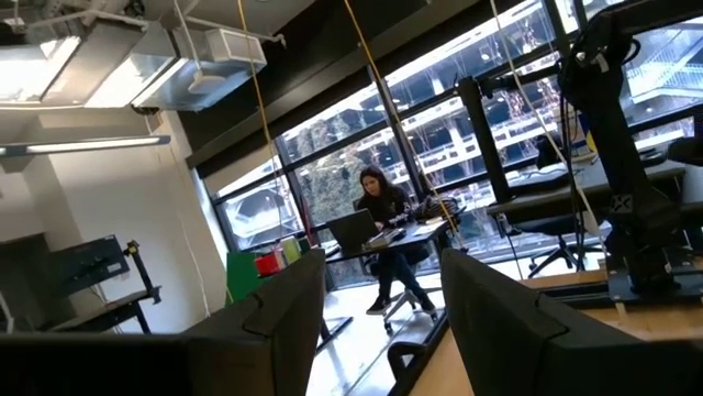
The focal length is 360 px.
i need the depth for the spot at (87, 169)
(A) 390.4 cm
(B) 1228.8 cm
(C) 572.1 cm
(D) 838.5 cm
A
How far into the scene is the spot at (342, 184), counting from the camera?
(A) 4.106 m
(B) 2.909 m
A
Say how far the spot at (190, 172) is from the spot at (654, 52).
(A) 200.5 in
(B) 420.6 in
A
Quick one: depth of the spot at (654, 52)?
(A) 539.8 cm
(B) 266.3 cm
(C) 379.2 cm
B
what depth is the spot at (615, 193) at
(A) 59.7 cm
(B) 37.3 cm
A
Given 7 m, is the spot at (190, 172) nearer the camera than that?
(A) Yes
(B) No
A
